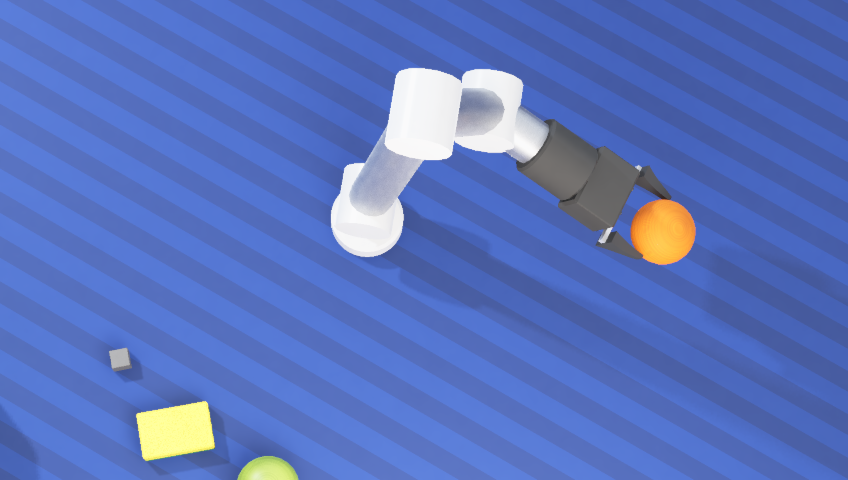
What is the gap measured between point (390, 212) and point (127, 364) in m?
0.389

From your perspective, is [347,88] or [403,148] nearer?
[403,148]

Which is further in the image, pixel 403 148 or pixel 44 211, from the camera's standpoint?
pixel 44 211

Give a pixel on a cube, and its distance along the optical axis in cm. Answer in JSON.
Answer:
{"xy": [120, 359], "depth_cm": 242.5}

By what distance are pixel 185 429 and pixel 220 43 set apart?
20.78 inches

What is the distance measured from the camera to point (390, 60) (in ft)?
8.404

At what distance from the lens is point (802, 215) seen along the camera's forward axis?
2530 mm

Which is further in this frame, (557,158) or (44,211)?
(44,211)

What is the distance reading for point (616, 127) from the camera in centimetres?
255.0

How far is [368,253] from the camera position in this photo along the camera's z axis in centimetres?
247.2

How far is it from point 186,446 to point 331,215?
0.351 m

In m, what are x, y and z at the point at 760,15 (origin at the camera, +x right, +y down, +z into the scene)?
(0.459, -0.306, 2.597)

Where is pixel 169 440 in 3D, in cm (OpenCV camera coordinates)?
(-32.1, 25.3, 239.7)

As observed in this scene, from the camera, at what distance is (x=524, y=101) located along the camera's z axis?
2554 millimetres

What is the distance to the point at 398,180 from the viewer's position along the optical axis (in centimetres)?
219.3

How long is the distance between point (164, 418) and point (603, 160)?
2.112 ft

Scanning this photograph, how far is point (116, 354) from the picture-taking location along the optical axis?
2.426 metres

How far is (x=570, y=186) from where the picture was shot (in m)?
2.244
